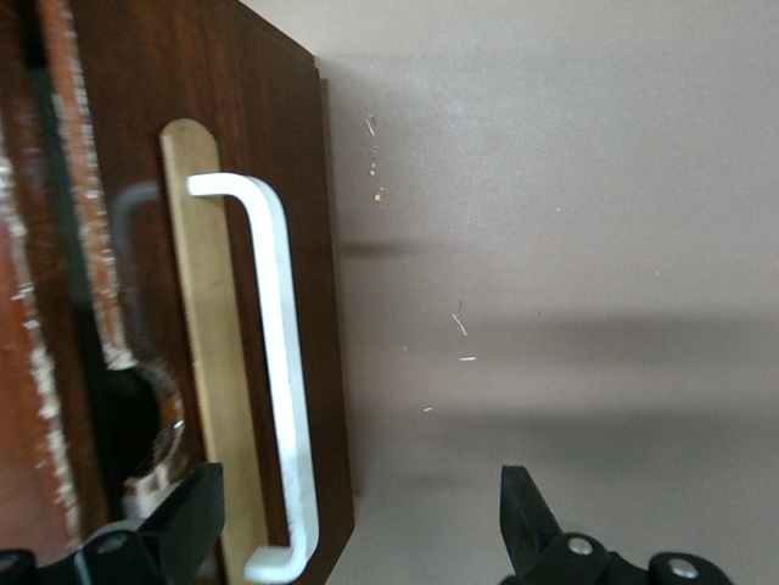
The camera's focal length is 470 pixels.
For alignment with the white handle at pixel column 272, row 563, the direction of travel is left.
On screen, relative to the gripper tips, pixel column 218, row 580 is lower.
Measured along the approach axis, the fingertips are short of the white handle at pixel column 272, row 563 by 2.4 cm.
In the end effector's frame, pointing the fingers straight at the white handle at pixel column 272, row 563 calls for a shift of 4.0 cm left and 4.9 cm down.
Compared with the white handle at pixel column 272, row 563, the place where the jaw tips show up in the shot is higher.
